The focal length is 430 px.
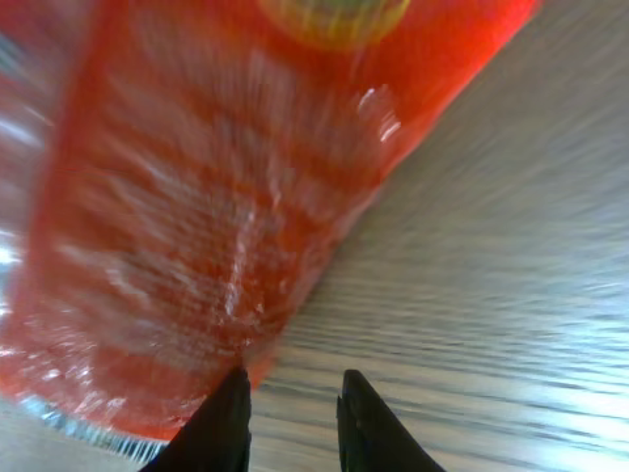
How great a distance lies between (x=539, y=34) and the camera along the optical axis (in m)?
0.089

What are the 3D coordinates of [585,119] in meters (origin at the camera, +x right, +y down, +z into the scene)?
(0.057, -0.025, 0.092)

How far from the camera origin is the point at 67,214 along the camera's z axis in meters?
0.128

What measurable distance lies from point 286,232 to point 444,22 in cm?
6.0

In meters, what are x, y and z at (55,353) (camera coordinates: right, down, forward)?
(-0.094, 0.043, 0.149)

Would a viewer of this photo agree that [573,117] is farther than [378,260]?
No

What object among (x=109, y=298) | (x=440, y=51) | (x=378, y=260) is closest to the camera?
(x=440, y=51)

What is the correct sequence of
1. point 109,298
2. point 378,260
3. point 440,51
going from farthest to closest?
point 109,298, point 378,260, point 440,51

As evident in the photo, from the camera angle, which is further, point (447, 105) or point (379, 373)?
point (379, 373)

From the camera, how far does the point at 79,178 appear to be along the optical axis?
12.2 centimetres

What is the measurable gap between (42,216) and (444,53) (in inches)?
4.95

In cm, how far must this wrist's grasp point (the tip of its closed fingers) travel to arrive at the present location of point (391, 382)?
4.0

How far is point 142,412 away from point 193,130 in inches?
4.03

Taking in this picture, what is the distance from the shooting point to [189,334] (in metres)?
0.130

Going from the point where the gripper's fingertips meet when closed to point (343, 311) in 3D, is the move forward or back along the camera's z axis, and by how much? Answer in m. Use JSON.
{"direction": "forward", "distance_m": 0.025}

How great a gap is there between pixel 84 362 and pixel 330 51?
13.2cm

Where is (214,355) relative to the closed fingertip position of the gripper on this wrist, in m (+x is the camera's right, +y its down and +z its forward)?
(-0.026, 0.003, 0.036)

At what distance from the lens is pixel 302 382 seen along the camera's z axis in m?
0.131

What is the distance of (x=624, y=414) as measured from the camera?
110mm

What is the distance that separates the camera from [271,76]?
99 mm

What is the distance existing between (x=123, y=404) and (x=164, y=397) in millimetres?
19

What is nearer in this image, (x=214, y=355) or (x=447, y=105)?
(x=447, y=105)

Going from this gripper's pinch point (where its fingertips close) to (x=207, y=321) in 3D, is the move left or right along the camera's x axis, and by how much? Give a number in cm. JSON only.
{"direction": "left", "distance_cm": 2.7}

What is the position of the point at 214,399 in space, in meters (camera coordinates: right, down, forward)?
(-0.018, 0.029, 0.076)

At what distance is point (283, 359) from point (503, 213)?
0.075m

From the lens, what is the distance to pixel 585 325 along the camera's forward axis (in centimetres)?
10.6

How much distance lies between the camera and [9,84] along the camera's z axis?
0.388 feet
